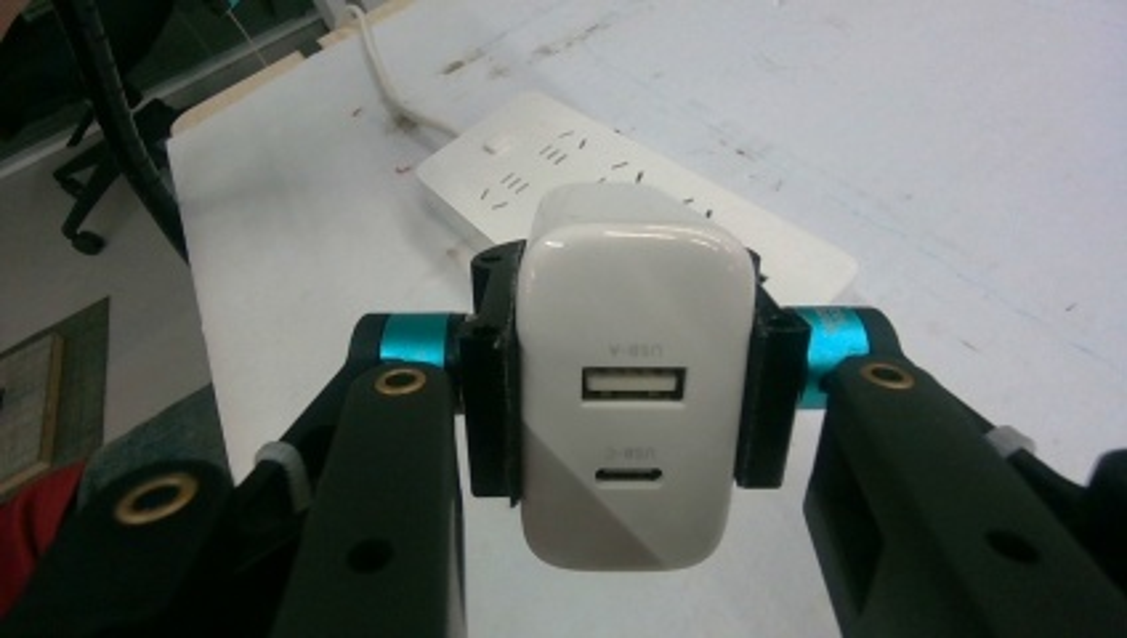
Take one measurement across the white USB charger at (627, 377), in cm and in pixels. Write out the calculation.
Actual size: about 3.4 cm
Opposite edges: (522, 377), (742, 377)
Apparent size = 742 - 522 = 220 px
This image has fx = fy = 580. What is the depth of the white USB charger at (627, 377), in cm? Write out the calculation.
Depth = focal length * actual size / apparent size = 580 * 3.4 / 220 = 9.0 cm
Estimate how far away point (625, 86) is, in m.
0.36
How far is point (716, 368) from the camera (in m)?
0.09
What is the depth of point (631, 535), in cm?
9.6
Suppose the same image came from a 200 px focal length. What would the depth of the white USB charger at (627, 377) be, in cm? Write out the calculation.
Depth = focal length * actual size / apparent size = 200 * 3.4 / 220 = 3.1 cm
